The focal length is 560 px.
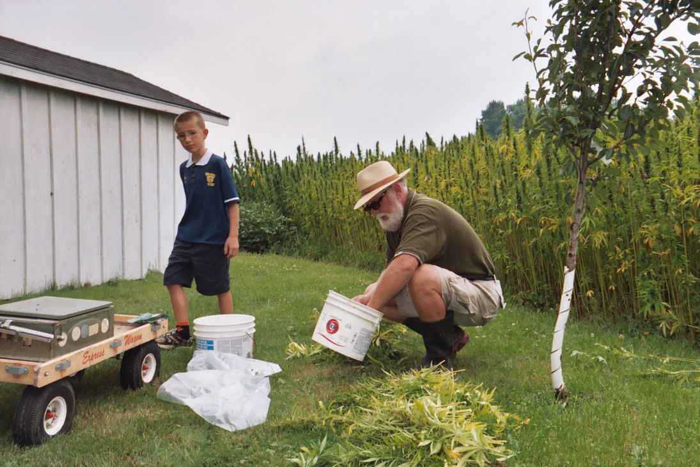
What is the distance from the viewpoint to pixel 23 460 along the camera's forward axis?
2.58m

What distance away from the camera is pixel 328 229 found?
1023cm

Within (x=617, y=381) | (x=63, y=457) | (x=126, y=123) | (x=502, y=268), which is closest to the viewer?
(x=63, y=457)

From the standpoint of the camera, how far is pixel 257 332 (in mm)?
4812

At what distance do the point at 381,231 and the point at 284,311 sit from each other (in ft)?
11.1

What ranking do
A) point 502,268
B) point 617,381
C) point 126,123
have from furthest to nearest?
point 126,123 → point 502,268 → point 617,381

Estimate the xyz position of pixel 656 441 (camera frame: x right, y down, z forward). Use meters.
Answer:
(1.48, 1.00, 2.71)

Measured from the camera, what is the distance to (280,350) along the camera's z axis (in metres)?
4.31

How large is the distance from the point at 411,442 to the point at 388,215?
5.17ft

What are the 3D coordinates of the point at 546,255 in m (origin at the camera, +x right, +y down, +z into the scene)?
(1.98, 0.22, 5.68)

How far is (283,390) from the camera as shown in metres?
3.43

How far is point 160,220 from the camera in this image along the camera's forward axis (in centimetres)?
809

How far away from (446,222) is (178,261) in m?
2.19

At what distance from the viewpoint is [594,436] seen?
9.04 ft

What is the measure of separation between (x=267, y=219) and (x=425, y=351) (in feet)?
23.8

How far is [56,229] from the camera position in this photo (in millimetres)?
6625

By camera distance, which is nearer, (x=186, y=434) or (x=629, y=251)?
(x=186, y=434)

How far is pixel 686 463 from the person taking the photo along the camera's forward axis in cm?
252

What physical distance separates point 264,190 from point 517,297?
307 inches

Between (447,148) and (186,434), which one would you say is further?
(447,148)

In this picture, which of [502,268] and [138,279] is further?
[138,279]

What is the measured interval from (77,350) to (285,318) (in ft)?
8.18

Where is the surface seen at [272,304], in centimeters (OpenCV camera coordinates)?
(-81, 75, 590)
